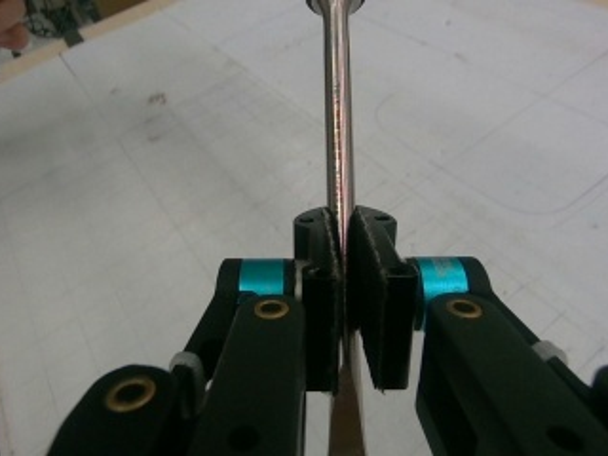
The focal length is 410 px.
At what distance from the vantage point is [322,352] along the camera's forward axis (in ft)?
0.260

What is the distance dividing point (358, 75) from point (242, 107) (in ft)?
0.316

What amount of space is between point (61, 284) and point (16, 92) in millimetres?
276

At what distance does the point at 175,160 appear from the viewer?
29.8cm

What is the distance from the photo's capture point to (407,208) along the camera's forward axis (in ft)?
0.785

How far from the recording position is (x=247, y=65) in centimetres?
36.7

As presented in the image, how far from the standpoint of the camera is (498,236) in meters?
0.218

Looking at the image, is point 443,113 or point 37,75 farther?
point 37,75

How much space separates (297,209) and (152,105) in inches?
7.26

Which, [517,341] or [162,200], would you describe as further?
[162,200]

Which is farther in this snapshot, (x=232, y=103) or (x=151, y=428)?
(x=232, y=103)

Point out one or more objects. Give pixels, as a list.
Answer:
- shaft [337, 122]

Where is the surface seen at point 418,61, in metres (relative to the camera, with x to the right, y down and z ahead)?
(0.092, -0.133, 0.330)

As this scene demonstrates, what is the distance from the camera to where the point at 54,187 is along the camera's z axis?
300mm

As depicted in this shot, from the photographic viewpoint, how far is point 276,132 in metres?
0.301

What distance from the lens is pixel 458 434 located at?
6.3cm

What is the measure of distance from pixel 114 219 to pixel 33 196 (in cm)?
8.1

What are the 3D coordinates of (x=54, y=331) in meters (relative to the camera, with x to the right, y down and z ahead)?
(-0.137, 0.057, 0.223)
